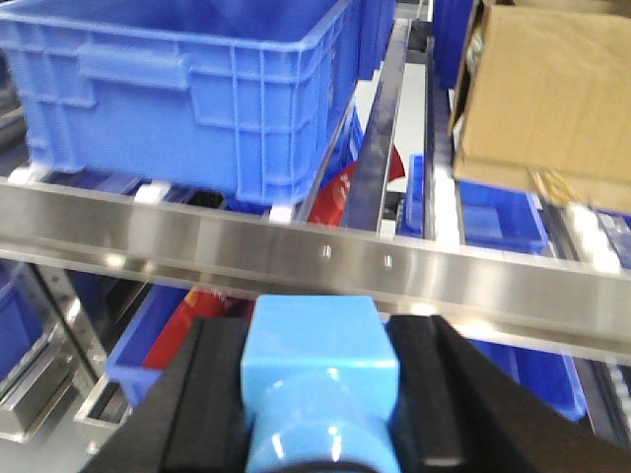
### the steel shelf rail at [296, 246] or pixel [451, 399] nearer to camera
Going with pixel [451, 399].

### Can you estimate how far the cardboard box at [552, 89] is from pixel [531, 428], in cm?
Straight line: 49.2 cm.

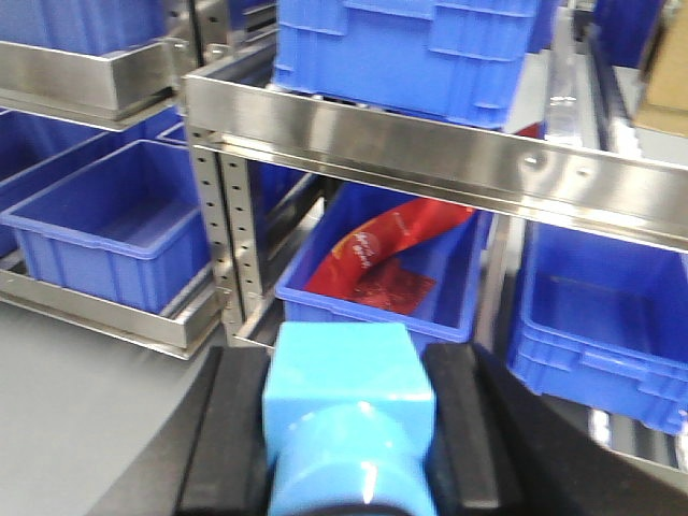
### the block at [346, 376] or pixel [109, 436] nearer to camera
Going with the block at [346, 376].

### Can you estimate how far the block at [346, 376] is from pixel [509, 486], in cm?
Straight line: 3.1 cm.

